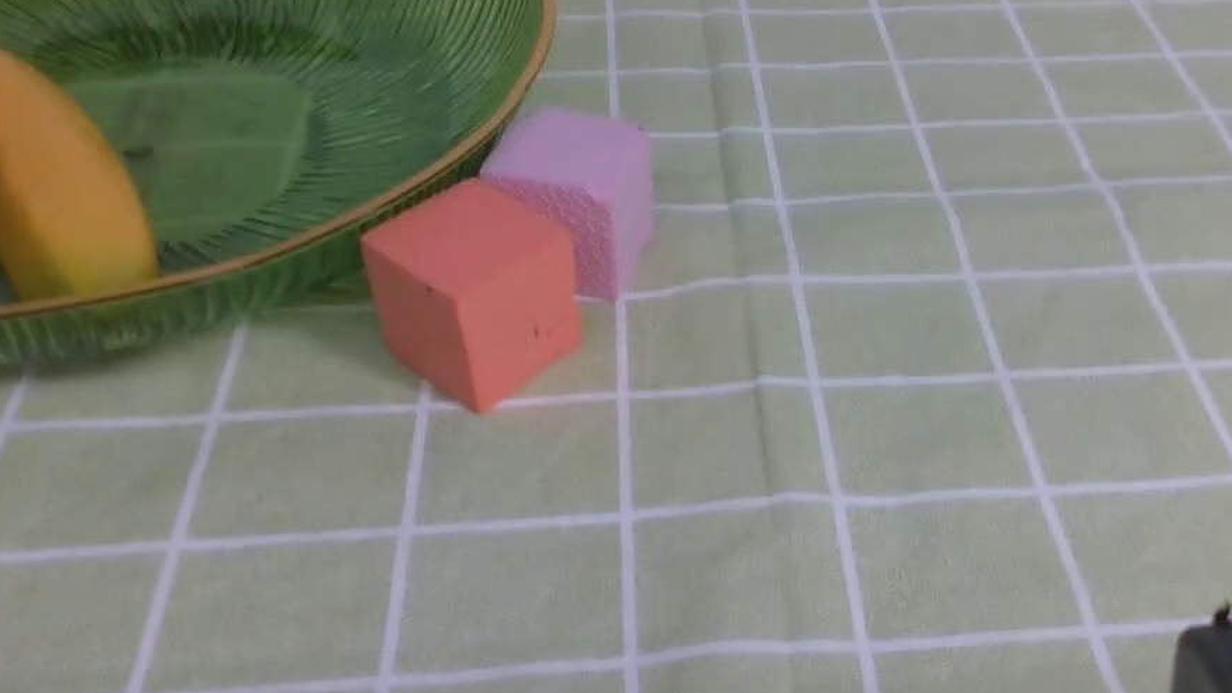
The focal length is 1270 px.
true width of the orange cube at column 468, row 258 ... 5.6 centimetres
